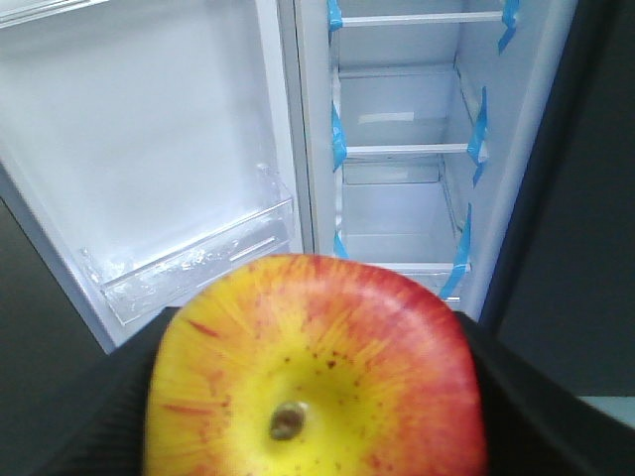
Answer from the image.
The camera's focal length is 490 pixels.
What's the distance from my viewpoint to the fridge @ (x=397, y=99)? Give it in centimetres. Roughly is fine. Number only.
126
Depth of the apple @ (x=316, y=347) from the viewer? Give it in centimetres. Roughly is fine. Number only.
9
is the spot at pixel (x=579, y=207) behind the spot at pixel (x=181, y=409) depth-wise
Yes
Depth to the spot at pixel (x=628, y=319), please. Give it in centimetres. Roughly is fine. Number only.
100
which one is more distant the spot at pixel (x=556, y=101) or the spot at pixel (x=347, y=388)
spot at pixel (x=556, y=101)
